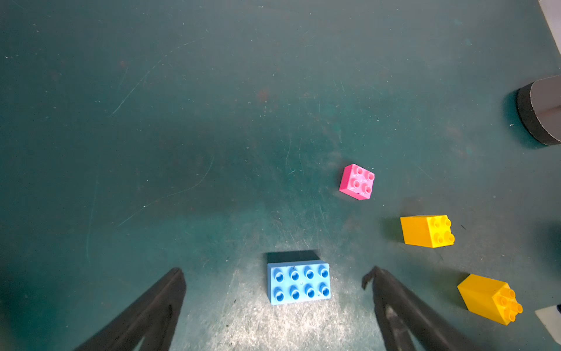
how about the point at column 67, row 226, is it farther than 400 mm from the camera nope
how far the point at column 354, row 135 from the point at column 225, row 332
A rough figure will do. 26 cm
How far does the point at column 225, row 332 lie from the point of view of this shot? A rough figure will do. 19 cm
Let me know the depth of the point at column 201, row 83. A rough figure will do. 23 cm
